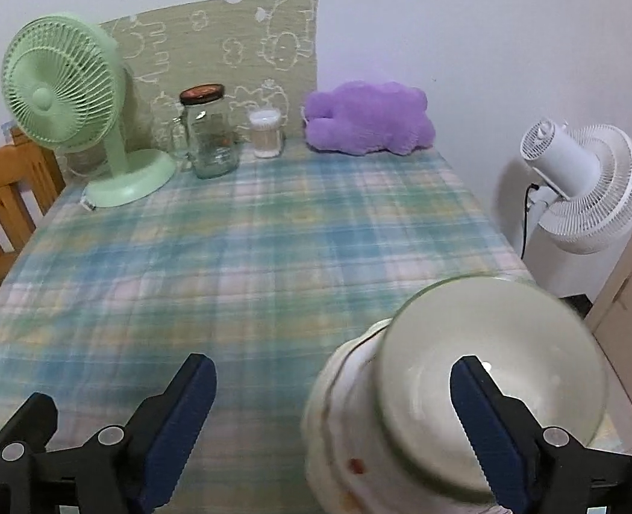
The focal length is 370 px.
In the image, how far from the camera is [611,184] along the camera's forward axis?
510 millimetres

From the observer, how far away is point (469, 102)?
65.6 centimetres

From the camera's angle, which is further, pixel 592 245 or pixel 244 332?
pixel 592 245

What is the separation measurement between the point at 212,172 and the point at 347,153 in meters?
0.23

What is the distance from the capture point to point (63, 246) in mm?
453

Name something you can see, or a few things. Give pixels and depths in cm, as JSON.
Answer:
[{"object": "bowl", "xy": [544, 352], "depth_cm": 17.6}]

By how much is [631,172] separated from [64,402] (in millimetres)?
877

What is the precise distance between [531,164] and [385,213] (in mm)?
338

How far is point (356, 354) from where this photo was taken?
260 mm

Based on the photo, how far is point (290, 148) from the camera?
2.102 ft

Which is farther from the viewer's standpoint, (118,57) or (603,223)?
(603,223)

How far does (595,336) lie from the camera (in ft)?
3.60

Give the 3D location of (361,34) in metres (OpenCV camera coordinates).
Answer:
(0.076, -0.389, 0.561)

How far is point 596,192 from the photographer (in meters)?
0.55

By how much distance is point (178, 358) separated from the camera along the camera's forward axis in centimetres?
31.9

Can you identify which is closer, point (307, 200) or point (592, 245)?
point (307, 200)

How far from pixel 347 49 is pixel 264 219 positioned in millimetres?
351

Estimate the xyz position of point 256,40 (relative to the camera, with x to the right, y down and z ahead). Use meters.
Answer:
(-0.105, -0.371, 0.553)
